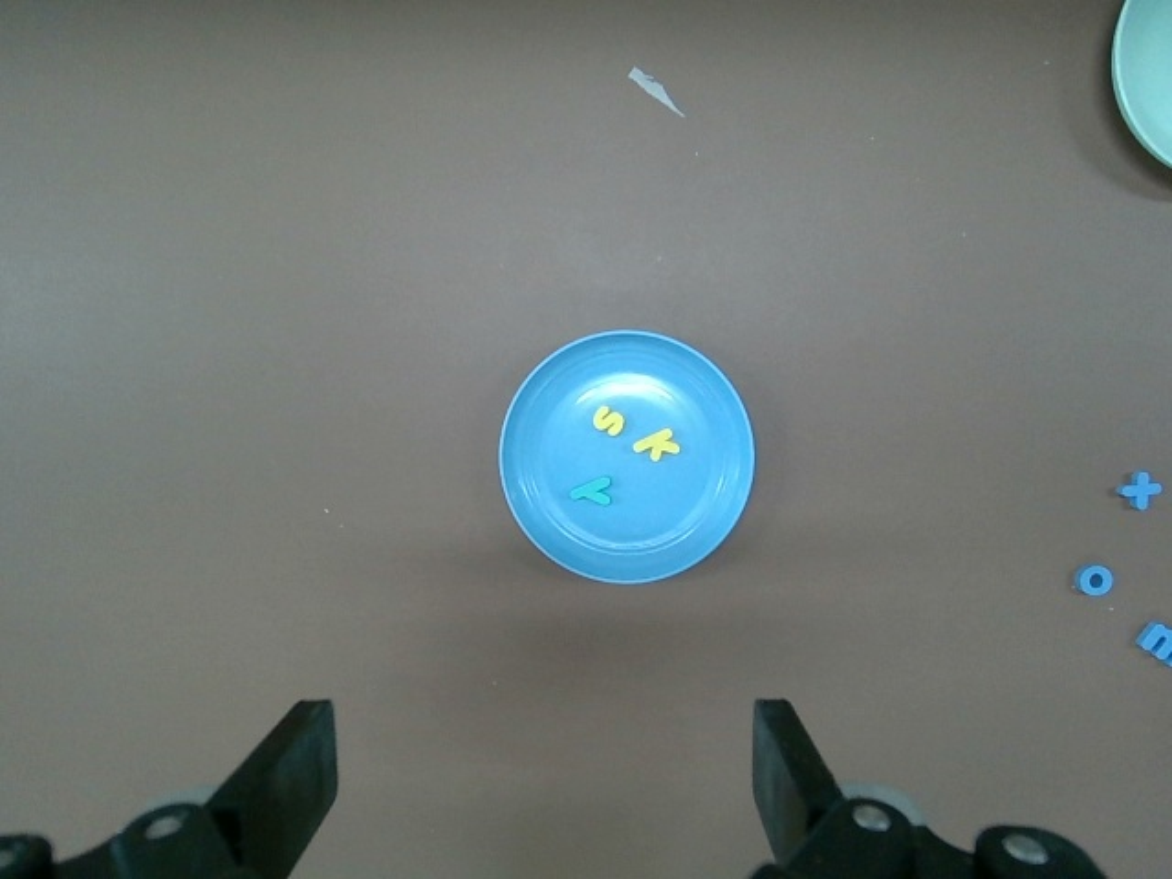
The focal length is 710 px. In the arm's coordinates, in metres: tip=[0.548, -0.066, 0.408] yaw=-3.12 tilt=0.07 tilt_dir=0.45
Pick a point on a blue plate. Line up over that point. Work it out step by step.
Blue plate: pixel (625, 434)
Spot straight below the gripper: (612, 464)
Error right in the picture ≈ 0.011 m
Error up in the picture ≈ 0.024 m
Picture right, in the arm's axes = (cos(yaw), sin(yaw)) = (cos(-3.12), sin(-3.12)) = (-1.000, -0.022)
Picture up, in the arm's axes = (-sin(yaw), cos(yaw)) = (0.022, -1.000)
Move = error right · picture right + error up · picture up = 0.011 · (-1.000, -0.022) + 0.024 · (0.022, -1.000) = (-0.010, -0.024) m
Goal = tip + move = (0.548, -0.066) + (-0.010, -0.024) = (0.538, -0.090) m
Distance to move = √((-0.010)² + (-0.024)²) = 0.026 m
Already lined up (within 0.02 m)? 0.026 ≥ 0.02, so no
